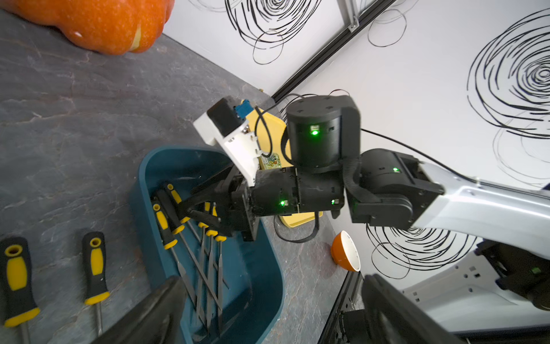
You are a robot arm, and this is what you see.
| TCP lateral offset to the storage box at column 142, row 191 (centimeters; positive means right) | -13.2 |
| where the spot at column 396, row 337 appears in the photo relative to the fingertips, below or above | below |
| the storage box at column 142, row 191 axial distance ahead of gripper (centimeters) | 10.4 |
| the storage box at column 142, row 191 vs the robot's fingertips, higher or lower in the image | higher |
